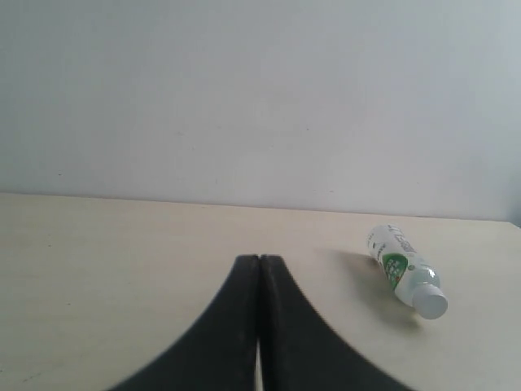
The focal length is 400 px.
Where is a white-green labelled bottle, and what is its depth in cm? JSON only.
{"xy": [415, 281], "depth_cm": 53.7}
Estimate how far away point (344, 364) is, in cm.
6.6
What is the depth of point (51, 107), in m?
0.61
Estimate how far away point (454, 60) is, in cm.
74.9
